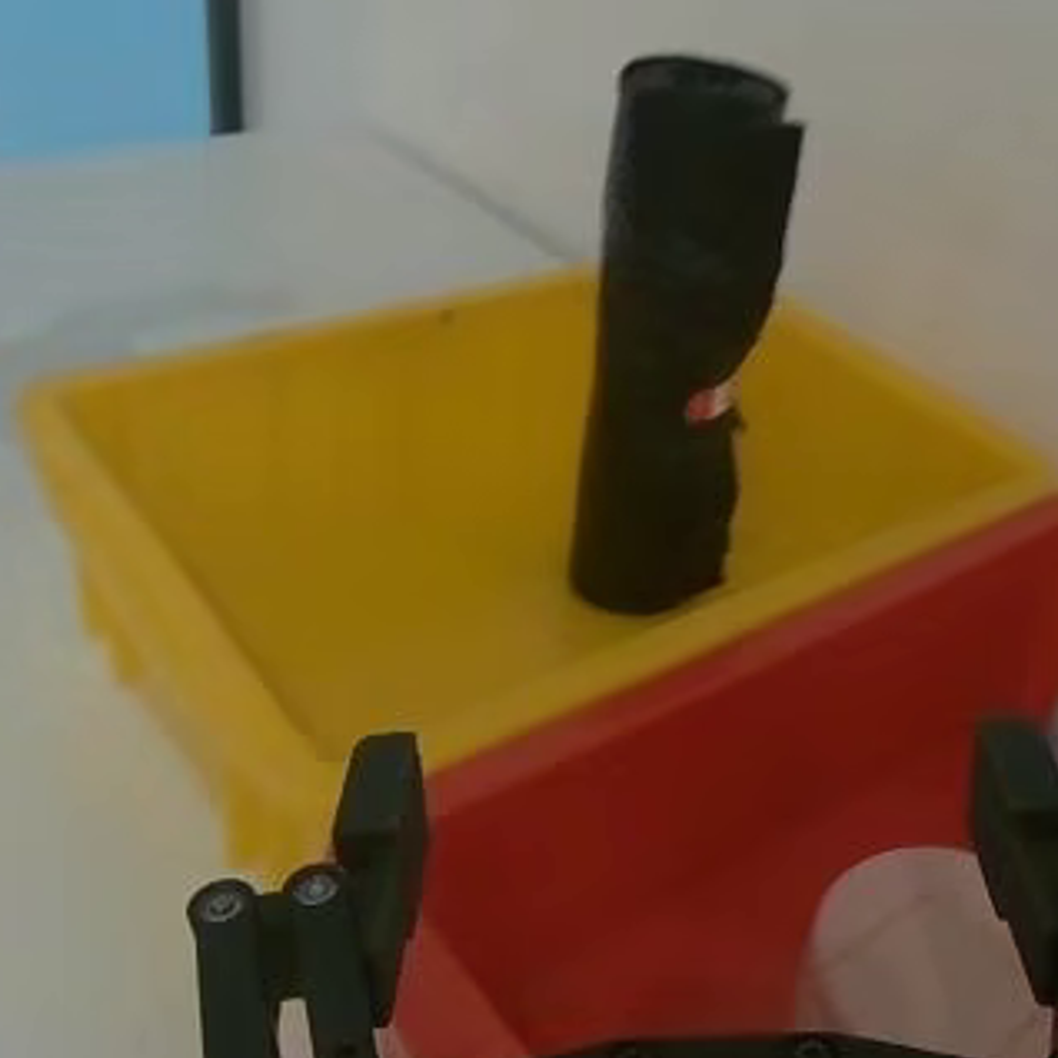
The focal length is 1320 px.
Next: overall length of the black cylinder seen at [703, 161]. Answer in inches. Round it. 6 inches
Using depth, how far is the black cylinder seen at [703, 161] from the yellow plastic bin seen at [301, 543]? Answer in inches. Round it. 7 inches
